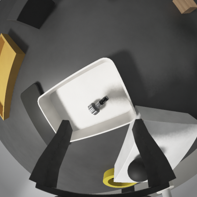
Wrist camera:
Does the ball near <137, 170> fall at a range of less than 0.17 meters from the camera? Yes.
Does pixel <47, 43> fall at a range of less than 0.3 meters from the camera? Yes.
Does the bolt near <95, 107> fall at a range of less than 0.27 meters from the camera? Yes.
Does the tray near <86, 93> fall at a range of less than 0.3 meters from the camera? Yes.
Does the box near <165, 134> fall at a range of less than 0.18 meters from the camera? Yes.
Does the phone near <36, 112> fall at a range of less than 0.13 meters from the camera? No.
